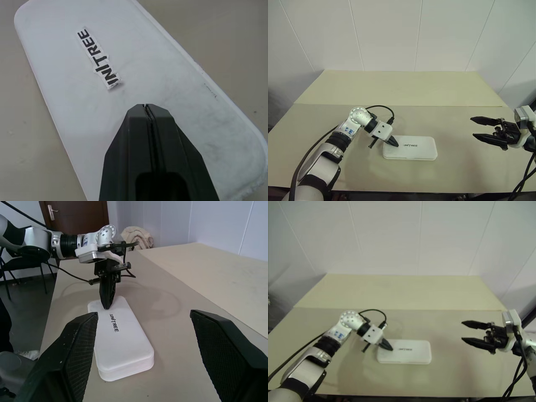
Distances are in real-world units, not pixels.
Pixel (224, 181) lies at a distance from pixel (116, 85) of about 7 centimetres.
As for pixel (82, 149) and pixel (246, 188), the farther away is pixel (82, 149).
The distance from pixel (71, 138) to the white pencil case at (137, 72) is 5 centimetres.
